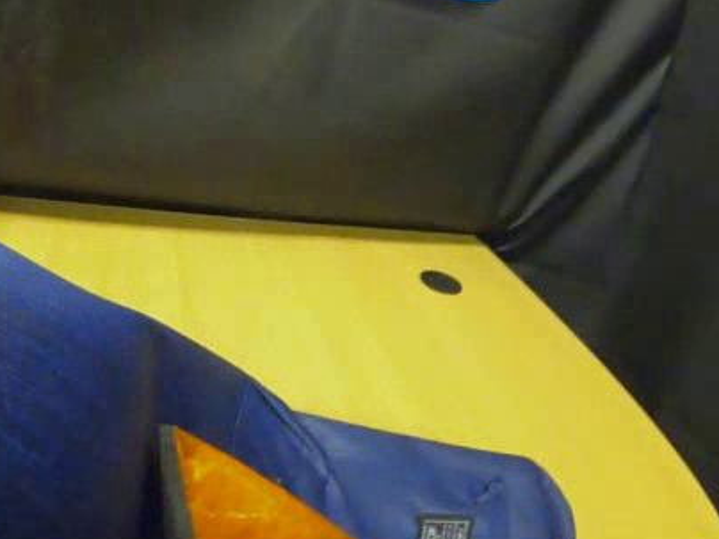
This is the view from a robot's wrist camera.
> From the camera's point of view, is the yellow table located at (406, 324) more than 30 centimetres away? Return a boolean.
True
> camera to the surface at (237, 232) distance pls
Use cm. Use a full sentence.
Relative to the camera, the surface at (237, 232) sits at a depth of 64.3 centimetres.
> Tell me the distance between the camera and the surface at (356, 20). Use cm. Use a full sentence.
From the viewpoint of this photo, the surface at (356, 20) is 56.5 centimetres away.
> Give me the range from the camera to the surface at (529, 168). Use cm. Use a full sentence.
Along the camera's viewing axis, the surface at (529, 168) is 80.0 centimetres out.
